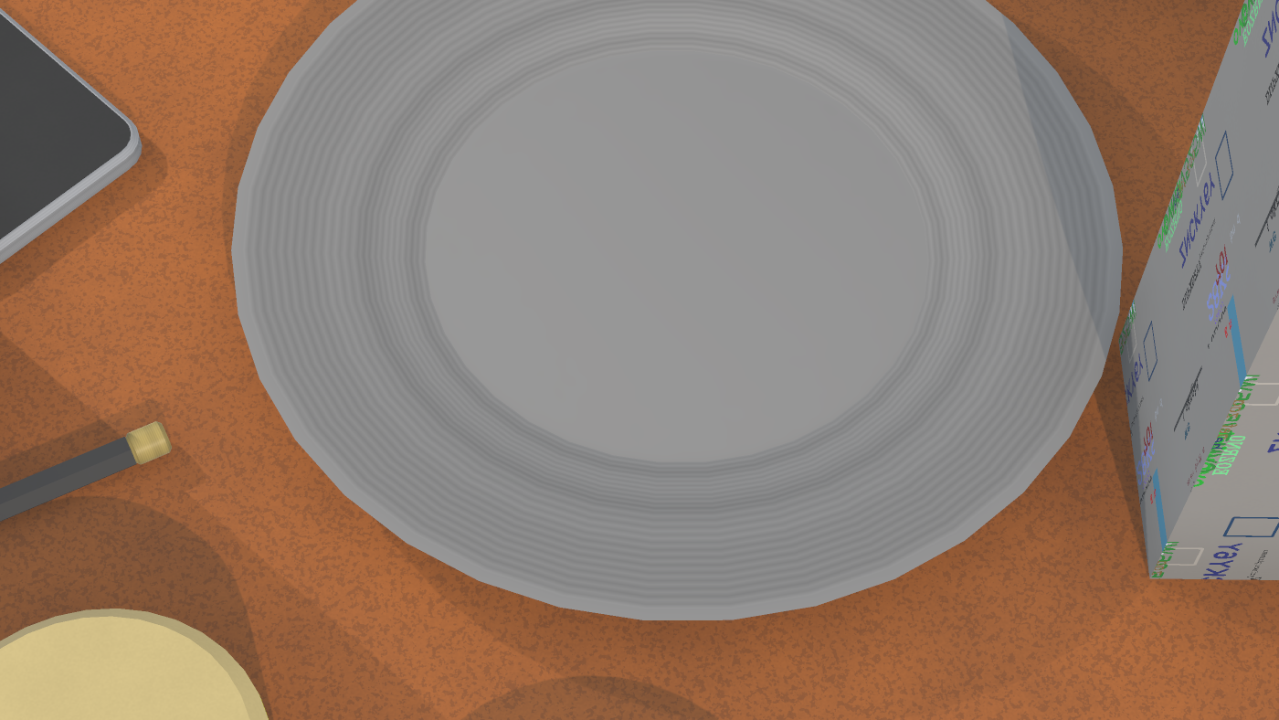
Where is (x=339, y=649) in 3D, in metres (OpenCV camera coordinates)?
(-0.077, 0.074, 0.553)

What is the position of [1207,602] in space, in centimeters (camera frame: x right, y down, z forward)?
(14.7, 6.3, 56.3)

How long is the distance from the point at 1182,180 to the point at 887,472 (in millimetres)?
107

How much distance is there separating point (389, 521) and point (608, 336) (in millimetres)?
86

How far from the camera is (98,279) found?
2.009ft

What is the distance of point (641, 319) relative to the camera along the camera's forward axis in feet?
1.977

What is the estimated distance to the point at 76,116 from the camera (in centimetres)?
63.3

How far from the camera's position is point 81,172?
24.48 inches

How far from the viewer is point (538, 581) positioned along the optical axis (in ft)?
1.790

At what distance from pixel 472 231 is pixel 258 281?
6.4cm

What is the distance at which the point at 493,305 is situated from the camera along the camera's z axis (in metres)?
0.604

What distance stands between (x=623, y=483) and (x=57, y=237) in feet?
0.598

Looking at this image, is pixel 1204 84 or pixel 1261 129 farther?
pixel 1204 84

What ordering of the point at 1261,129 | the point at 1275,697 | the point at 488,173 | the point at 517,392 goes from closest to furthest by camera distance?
1. the point at 1261,129
2. the point at 1275,697
3. the point at 517,392
4. the point at 488,173

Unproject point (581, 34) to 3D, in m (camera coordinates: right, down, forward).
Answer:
(-0.017, -0.098, 0.653)

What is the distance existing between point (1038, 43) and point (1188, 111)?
1.96 inches

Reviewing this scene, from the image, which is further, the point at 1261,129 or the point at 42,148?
the point at 42,148

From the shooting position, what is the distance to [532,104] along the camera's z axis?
0.642 meters

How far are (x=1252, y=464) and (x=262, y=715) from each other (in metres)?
0.241

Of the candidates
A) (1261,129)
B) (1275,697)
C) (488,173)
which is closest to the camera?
(1261,129)

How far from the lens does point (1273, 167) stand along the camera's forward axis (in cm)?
46.2

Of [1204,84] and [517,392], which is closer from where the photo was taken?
[517,392]

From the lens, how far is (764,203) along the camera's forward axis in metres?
0.624
